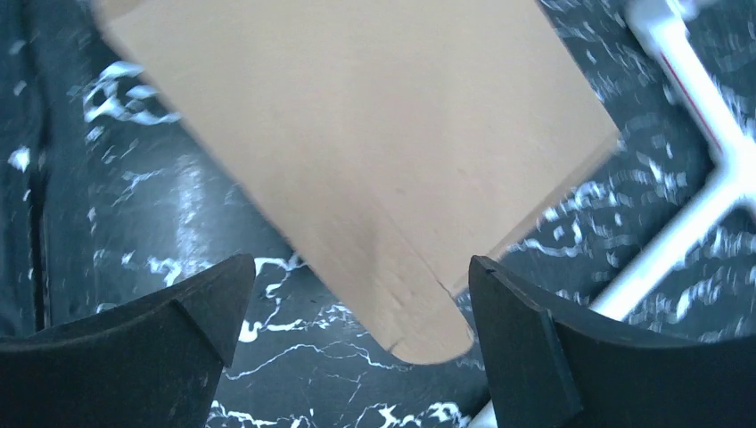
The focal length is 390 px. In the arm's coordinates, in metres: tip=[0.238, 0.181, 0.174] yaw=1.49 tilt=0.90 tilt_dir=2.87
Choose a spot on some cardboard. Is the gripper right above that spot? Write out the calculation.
Cardboard: at (402, 122)
Spot straight below the gripper: (329, 246)
Offset right in the picture ≈ 0.049 m
Offset up in the picture ≈ 0.080 m
Picture right, in the arm's axes = (cos(yaw), sin(yaw)) = (cos(1.49), sin(1.49)) = (0.081, 0.997)
Picture up, in the arm's axes = (-sin(yaw), cos(yaw)) = (-0.997, 0.081)
Move = offset right × picture right + offset up × picture up = 0.049 × (0.081, 0.997) + 0.080 × (-0.997, 0.081) = (-0.076, 0.055) m
New position = tip + move = (0.238, 0.181) + (-0.076, 0.055) = (0.162, 0.236) m
Length of the move = √((-0.076)² + 0.055²) = 0.094 m
Lined up (within 0.02 m)? 0.094 ≥ 0.02, so no
